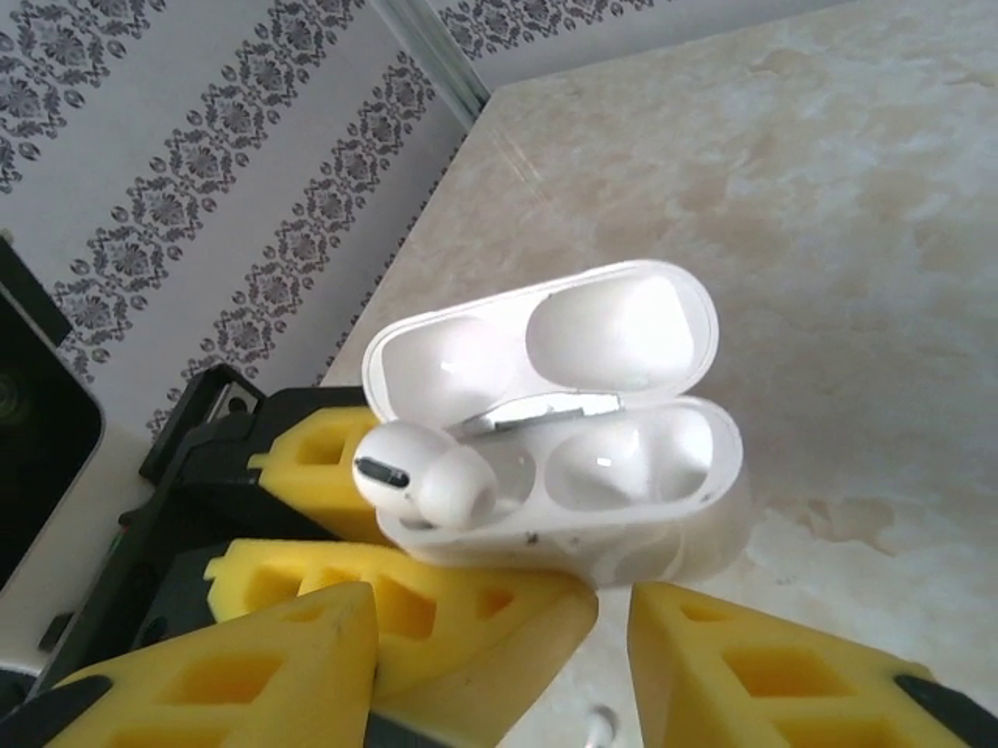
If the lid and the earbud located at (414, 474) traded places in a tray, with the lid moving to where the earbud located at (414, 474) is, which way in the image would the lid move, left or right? left
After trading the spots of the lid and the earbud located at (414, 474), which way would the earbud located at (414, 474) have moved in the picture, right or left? right
